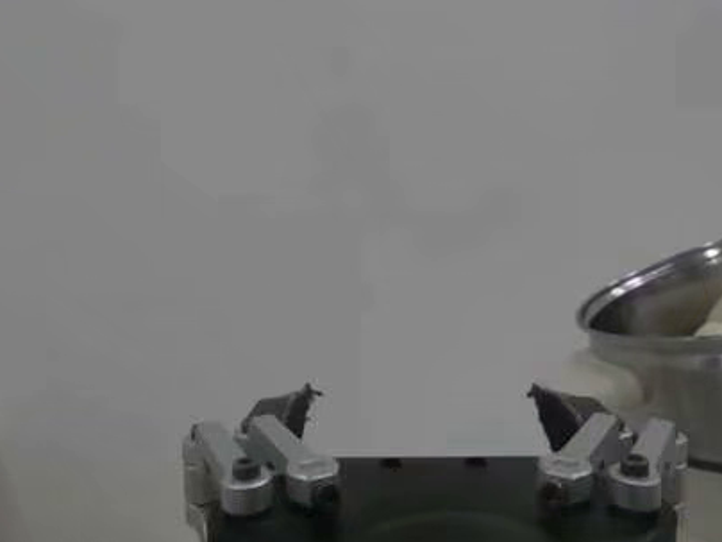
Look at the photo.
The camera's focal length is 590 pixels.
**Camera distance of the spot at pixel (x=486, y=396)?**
~67.6 cm

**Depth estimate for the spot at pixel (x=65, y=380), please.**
~67.1 cm

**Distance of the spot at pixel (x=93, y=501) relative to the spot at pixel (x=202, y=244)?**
~32.0 cm

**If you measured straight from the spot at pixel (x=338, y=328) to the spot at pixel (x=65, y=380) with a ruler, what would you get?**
~30.9 cm

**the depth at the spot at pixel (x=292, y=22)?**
~64.3 cm

